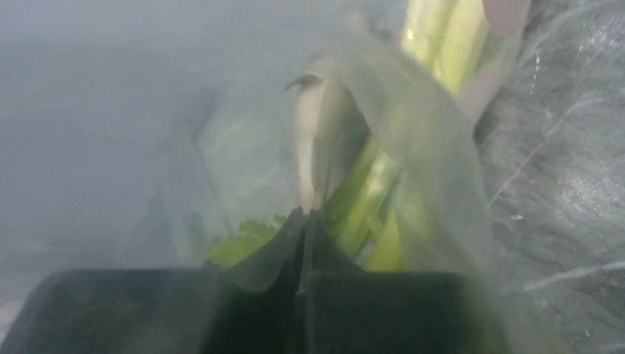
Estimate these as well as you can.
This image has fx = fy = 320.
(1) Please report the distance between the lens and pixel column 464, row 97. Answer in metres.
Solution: 0.185
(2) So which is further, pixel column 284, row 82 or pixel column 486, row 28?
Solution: pixel column 284, row 82
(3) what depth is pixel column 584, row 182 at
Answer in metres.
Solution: 0.148
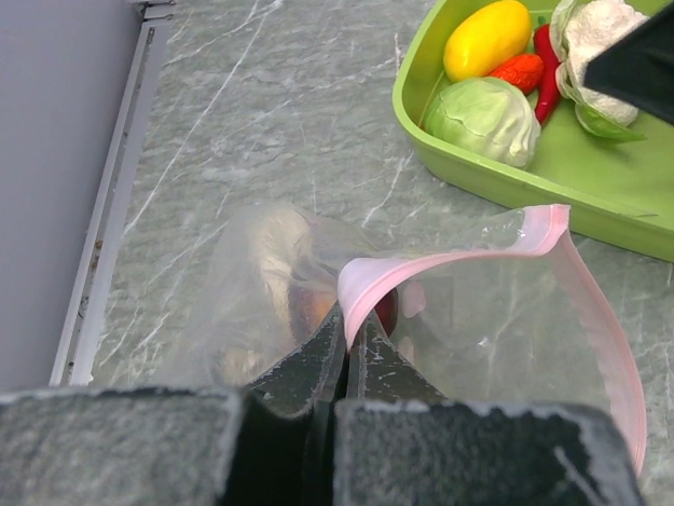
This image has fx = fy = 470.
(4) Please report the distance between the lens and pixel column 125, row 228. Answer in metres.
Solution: 0.471
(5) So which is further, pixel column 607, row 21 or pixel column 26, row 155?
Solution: pixel column 26, row 155
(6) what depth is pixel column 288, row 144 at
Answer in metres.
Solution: 0.489
